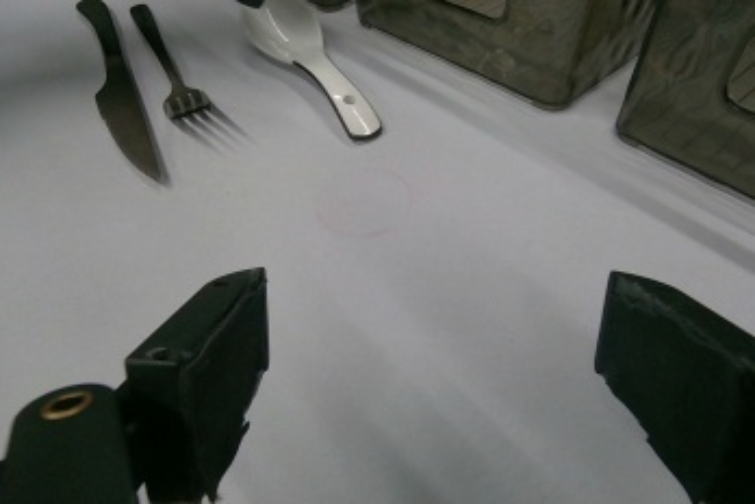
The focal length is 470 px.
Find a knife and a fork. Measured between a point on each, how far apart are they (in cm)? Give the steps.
Knife: at (120, 103), depth ≈ 25.4 cm
Fork: at (185, 103), depth ≈ 24.7 cm
Offset in the image plane ≈ 3.9 cm
Depth offset = 25.4 - 24.7 = 0.7 cm
Total distance = √(offset in the image plane² + depth offset²) = √(3.9² + 0.7²) = 4.0 cm
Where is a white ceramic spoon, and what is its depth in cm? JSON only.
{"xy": [283, 24], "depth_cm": 26.3}
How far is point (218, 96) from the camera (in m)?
0.253
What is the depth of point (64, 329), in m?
0.166
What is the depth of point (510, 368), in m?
0.142
